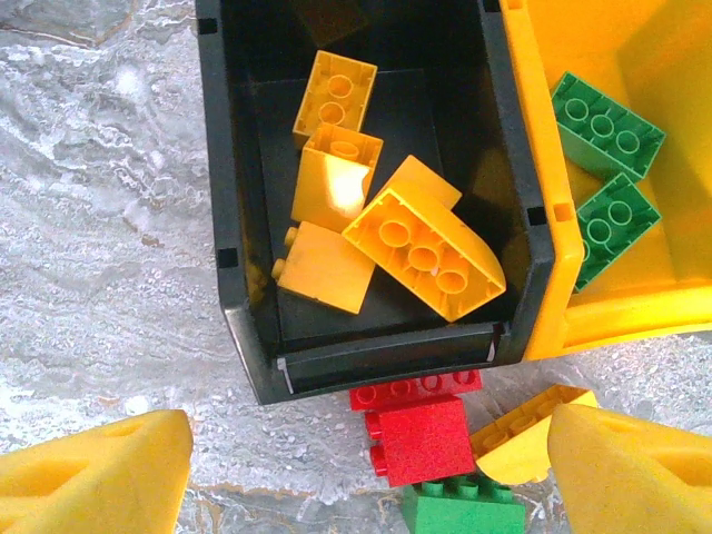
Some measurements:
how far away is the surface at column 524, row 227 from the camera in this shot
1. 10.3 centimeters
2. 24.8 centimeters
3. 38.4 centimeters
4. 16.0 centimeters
4
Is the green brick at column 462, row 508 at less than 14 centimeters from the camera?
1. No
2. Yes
1
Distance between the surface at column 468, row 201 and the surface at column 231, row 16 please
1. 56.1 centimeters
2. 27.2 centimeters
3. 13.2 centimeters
3
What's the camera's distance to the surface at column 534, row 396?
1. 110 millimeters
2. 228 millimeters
2
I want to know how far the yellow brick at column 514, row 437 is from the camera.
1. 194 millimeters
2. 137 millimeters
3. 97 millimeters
1
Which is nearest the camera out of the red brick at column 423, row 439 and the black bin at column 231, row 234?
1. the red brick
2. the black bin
2
